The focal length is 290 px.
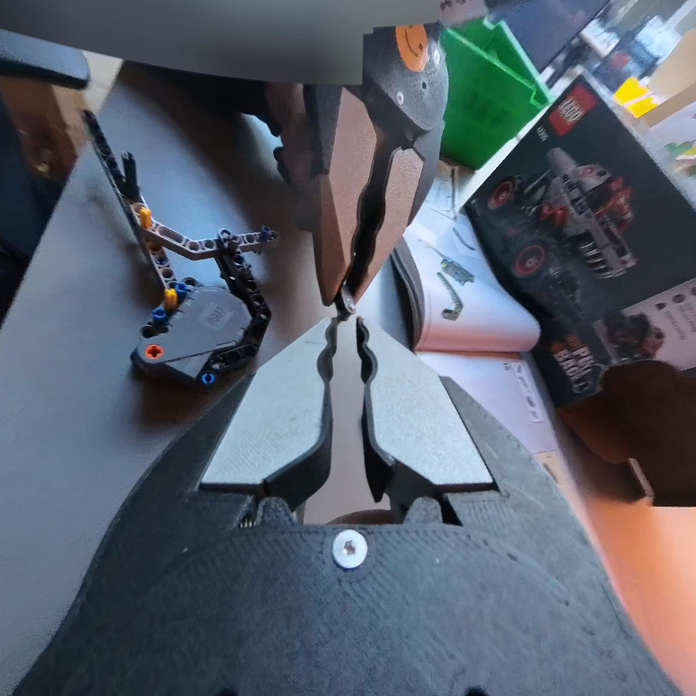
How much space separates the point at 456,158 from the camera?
0.405 metres

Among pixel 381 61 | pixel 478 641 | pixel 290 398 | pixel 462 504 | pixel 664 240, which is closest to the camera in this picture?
pixel 478 641

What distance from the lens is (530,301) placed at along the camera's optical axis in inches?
11.51

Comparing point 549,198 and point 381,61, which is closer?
point 381,61

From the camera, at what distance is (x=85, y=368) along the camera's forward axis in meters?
0.139

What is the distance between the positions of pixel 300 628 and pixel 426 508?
0.029 metres

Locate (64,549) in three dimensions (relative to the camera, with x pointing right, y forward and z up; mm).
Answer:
(-109, 112, -78)

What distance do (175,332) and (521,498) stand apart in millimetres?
139

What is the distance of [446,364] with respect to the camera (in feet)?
0.762

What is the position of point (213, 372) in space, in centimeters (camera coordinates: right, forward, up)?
(-6.2, 13.5, -1.2)

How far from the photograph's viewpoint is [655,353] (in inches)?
8.33

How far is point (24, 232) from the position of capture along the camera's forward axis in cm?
17.7

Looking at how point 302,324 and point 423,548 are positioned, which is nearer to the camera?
point 423,548

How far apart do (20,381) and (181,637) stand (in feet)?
0.494

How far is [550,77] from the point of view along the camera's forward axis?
11.618 feet

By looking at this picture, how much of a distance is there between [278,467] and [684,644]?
36.2 cm

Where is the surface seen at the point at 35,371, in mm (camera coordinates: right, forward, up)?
(-140, 131, -11)

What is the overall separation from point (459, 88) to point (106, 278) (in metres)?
0.396

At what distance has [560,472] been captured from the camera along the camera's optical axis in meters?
0.238

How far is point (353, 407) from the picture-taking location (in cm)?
18.8

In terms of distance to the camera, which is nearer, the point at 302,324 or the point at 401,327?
the point at 302,324

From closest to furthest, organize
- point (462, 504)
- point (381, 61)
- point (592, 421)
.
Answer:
point (462, 504) < point (381, 61) < point (592, 421)

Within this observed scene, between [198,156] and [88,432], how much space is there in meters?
0.206
